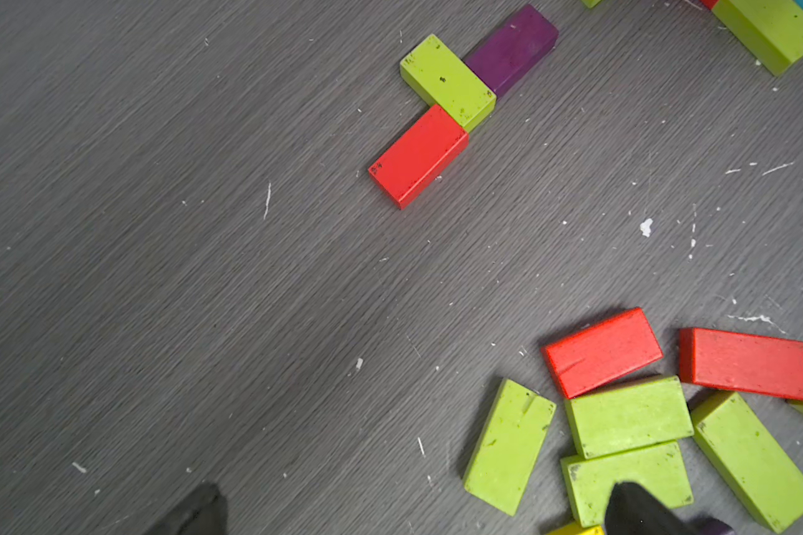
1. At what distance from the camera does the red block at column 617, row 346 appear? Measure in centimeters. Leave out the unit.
22.9
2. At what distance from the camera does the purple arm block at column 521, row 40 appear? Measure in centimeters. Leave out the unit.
26.9
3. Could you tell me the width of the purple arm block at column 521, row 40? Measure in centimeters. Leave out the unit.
3.3
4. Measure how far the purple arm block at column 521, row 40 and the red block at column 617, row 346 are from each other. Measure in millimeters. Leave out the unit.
187
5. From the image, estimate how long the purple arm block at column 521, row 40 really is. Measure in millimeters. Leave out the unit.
57
